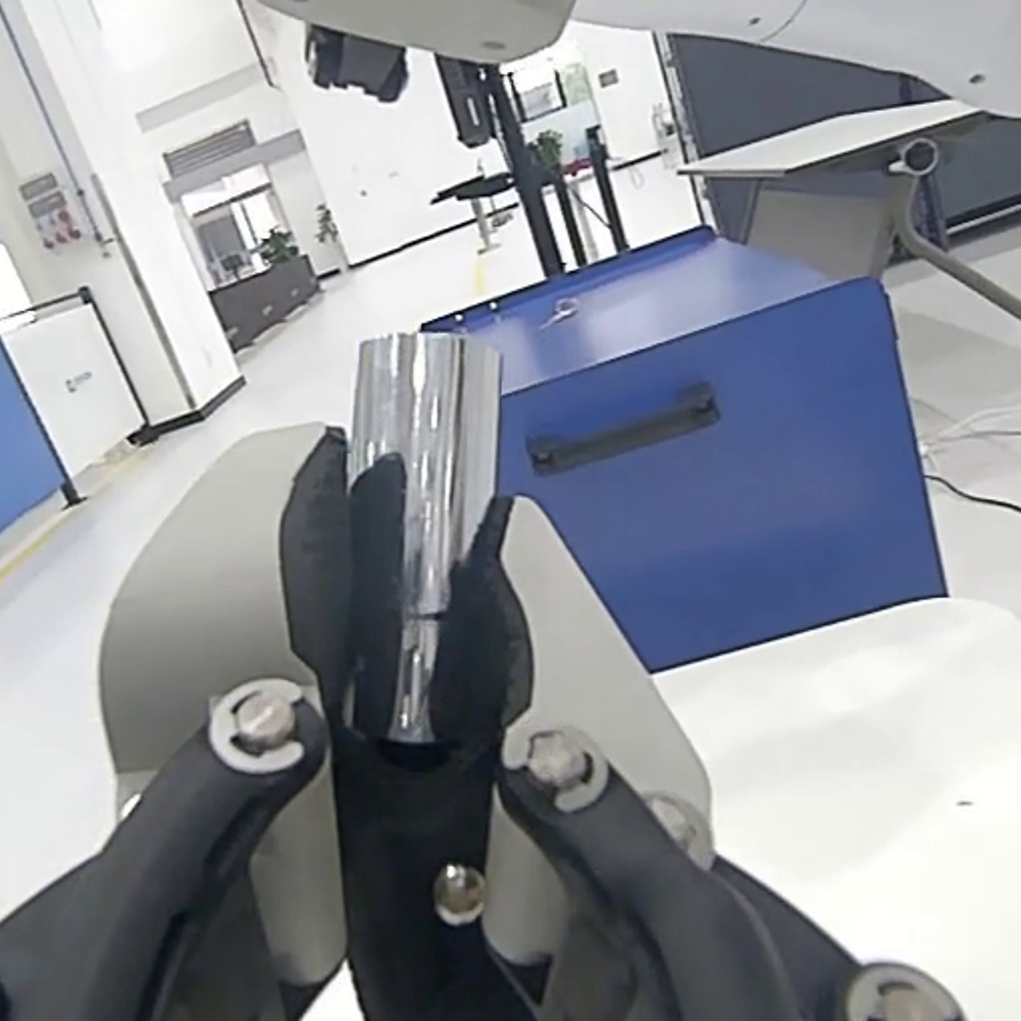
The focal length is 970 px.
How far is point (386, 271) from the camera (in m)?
7.440
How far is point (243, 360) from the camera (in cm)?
793.0
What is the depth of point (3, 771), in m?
2.484
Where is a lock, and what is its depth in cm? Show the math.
Position in the image: (422, 412)
Edges: (408, 739), (427, 332)
Size in pixels = sqrt((427 - 408)^2 + (739 - 332)^2) = 407 px
Real size: about 5.2 cm
Distance from the camera = focal length * real size / size in pixels = 970 * 5.2 / 407 = 12.4 cm
